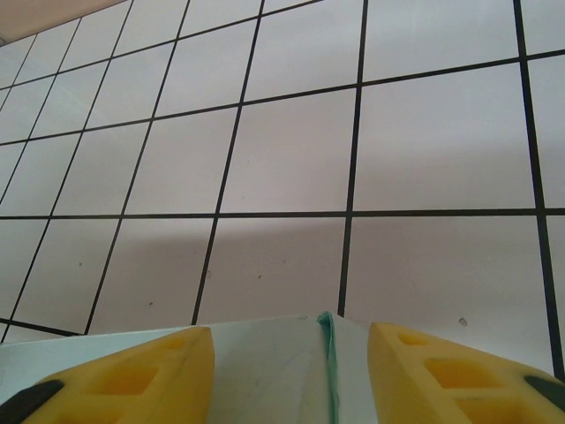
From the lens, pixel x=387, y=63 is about 25 centimeters away.
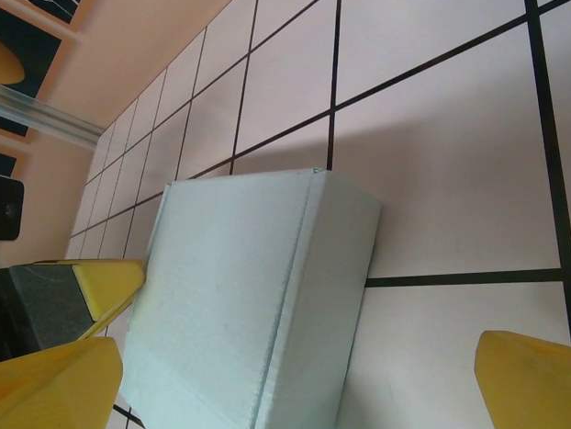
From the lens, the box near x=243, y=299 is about 15 centimeters away.
